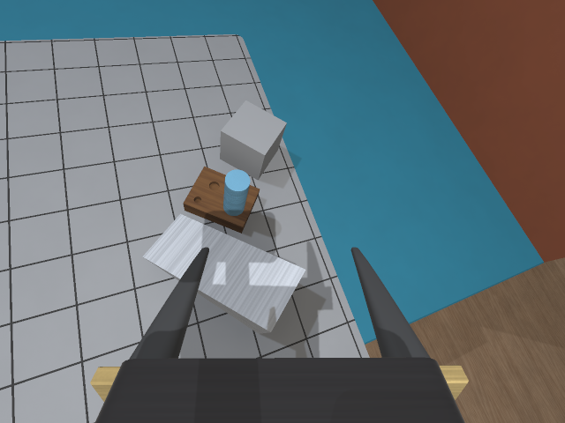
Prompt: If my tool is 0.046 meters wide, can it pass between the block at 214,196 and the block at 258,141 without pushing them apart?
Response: no

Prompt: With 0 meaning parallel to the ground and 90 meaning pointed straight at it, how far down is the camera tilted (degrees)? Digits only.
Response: 63

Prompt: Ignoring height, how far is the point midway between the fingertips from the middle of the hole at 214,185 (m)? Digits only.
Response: 0.127

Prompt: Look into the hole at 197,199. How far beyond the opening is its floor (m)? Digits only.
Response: 0.007

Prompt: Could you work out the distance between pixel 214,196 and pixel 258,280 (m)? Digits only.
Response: 0.118

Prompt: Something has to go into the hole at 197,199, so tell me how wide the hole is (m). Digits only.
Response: 0.008

